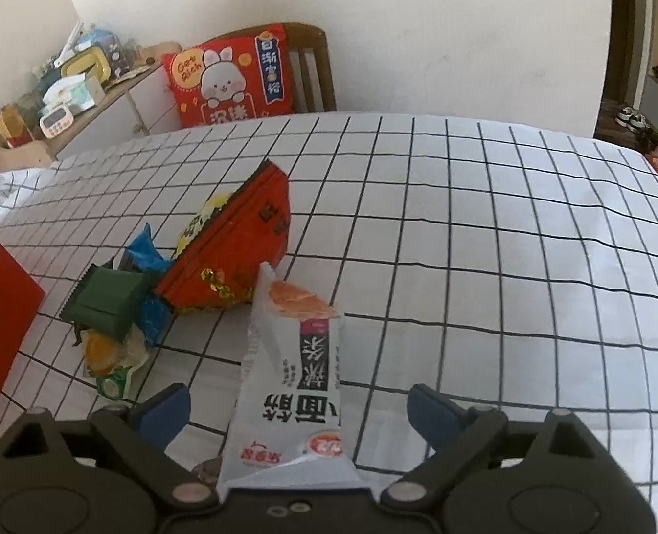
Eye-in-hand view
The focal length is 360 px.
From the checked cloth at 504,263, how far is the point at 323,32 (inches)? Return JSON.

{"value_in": 32.0}

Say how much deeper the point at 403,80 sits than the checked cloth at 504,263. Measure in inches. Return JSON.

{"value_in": 27.2}

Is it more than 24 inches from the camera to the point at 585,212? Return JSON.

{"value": false}

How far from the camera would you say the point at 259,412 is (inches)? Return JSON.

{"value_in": 6.2}

